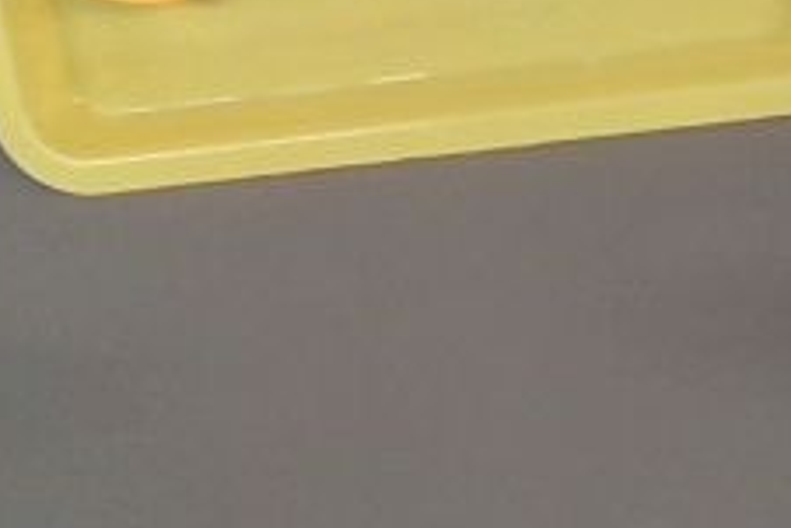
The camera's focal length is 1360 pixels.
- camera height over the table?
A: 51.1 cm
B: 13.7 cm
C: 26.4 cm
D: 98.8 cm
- A
